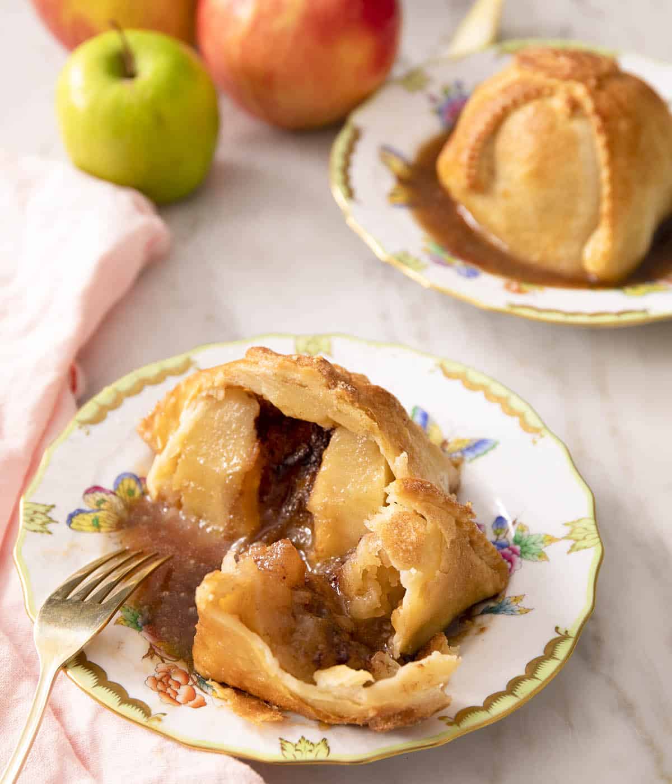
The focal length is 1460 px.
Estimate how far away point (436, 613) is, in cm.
45.1
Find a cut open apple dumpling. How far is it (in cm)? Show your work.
Location: (321, 539)
Edges: (227, 367), (418, 718)
Apparent size = sqrt((418 - 227)^2 + (718 - 367)^2) = 400 px
True size: about 12.7 cm
Depth = focal length * true size / apparent size = 1460 * 12.7 / 400 = 46.4 cm
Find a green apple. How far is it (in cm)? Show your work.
Location: (139, 113)
Edges: (82, 44), (199, 183)
Apparent size = sqrt((199 - 82)^2 + (183 - 44)^2) = 182 px
True size: about 8.2 cm
Depth = focal length * true size / apparent size = 1460 * 8.2 / 182 = 65.8 cm
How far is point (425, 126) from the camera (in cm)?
70.0
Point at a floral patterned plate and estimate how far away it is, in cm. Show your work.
Location: (489, 480)
Edges: (15, 554), (599, 546)
Apparent size = sqrt((599 - 15)^2 + (554 - 546)^2) = 584 px
True size: about 19.2 cm
Depth = focal length * true size / apparent size = 1460 * 19.2 / 584 = 48.0 cm
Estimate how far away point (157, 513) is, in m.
0.503
